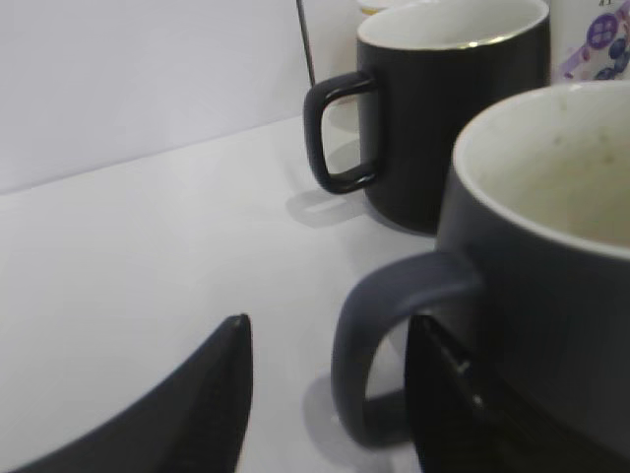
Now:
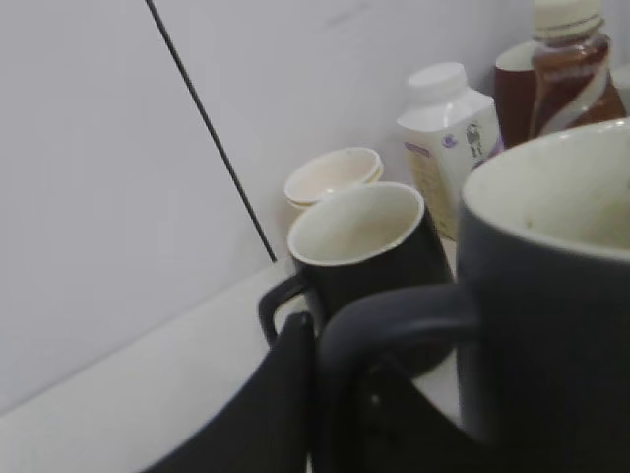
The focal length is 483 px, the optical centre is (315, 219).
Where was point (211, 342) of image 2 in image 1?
[230, 167]
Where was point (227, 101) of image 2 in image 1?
out of view
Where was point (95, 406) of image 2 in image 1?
[92, 202]
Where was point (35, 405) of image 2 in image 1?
[28, 192]
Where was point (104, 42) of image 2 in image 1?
out of view
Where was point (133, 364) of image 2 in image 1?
[140, 173]
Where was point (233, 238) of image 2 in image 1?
[277, 66]
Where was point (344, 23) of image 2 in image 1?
out of view
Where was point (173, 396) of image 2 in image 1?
[179, 207]
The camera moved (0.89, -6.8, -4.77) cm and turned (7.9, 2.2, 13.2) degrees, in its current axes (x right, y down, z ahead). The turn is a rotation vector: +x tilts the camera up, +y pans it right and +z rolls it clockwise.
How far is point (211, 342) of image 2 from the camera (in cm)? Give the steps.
Same point in image 1: (230, 167)
Lens distortion: small
With the camera's turn undone = (230, 167) rotated by (-7.9, -2.2, -13.2) degrees = (209, 256)
Disparity in y = 256 - 342 = -86 px
Pixels from centre = 256 - 219 = 37 px
Depth = (focal length * move down - pixels from centre * move ahead) / disparity = (483 * (-6.8) - 37 * (-4.77)) / (-86) = (-3284.4 - (-176.49)) / (-86) = -3107.91 / (-86) = 36.1 cm
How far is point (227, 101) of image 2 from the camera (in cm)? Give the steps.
Same point in image 1: out of view, so can't triangulate
Depth ~ 37.3 cm
